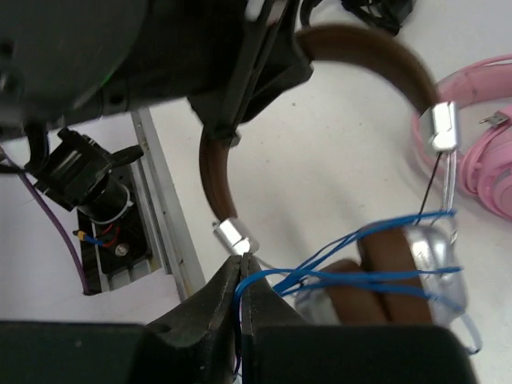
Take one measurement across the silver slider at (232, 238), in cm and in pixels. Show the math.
Physical size ≈ 1.9 cm
Endpoints: (223, 246), (246, 228)
Size in the image = √((246 − 223)² + (246 − 228)²) = 29 px
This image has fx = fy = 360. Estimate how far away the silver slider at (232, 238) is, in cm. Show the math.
Depth = focal length × physical size / size in the image = 360 × 1.9 / 29 = 23.6 cm
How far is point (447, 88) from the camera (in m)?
0.410
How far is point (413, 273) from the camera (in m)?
0.195
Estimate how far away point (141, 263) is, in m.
0.464
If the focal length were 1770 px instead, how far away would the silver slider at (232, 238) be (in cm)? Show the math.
Depth = focal length × physical size / size in the image = 1770 × 1.9 / 29 = 116.0 cm
